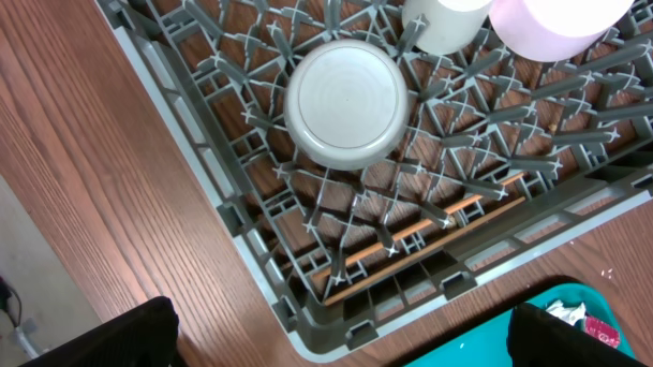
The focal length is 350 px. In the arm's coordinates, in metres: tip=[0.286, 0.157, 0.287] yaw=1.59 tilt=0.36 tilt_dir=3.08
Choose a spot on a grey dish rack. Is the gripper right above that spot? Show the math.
Grey dish rack: pixel (625, 175)
Going straight down, the gripper lands at: (335, 198)
Gap right in the image ≈ 0.274 m
Gap up in the image ≈ 0.030 m
Image right, in the arm's axes = (cos(yaw), sin(yaw)) = (cos(1.59), sin(1.59)) = (-0.019, 1.000)
Image up, in the arm's axes = (-sin(yaw), cos(yaw)) = (-1.000, -0.019)
Move = gap right × image right + gap up × image up = 0.274 × (-0.019, 1.000) + 0.030 × (-1.000, -0.019) = (-0.035, 0.273) m
Target = tip + move = (0.286, 0.157) + (-0.035, 0.273) = (0.251, 0.430) m
Distance to move = √((-0.035)² + 0.273²) = 0.275 m
Lined up (within 0.02 m)? 0.275 ≥ 0.02, so no
